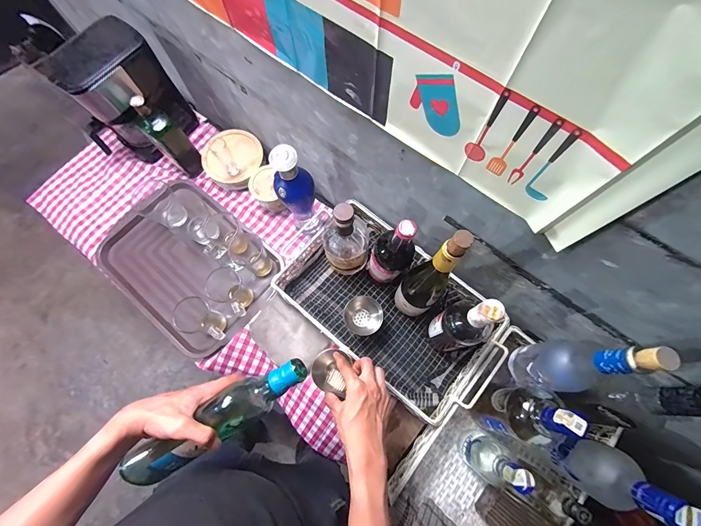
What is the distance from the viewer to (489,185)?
399mm

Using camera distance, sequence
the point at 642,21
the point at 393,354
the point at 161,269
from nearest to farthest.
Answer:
the point at 642,21 < the point at 393,354 < the point at 161,269

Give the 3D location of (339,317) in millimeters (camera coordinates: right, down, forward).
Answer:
(-24, 119, 684)

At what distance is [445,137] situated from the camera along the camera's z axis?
15.30 inches

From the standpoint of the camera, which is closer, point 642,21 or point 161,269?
point 642,21

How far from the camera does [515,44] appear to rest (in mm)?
260

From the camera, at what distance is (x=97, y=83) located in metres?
0.66

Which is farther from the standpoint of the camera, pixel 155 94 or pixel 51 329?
pixel 51 329

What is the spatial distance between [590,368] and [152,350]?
1.55m

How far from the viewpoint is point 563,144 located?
0.971 ft

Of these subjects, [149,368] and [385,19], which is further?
[149,368]

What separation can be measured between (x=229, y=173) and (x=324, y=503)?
73.3cm

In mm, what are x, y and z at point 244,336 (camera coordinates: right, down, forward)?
(-231, 160, 692)

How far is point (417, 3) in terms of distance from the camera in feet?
0.94

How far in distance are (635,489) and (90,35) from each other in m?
1.21

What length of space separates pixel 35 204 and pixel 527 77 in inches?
44.60

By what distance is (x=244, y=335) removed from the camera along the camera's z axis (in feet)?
2.27

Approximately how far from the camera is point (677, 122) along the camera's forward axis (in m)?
0.22

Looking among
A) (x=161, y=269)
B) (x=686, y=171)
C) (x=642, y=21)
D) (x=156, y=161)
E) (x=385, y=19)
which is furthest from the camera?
(x=156, y=161)

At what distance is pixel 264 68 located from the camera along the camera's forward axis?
55.0cm

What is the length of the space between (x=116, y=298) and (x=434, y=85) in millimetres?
1576

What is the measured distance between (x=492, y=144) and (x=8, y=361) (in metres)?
1.95

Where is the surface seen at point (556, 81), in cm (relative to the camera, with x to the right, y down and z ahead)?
(16.8, -14.8, 25.8)
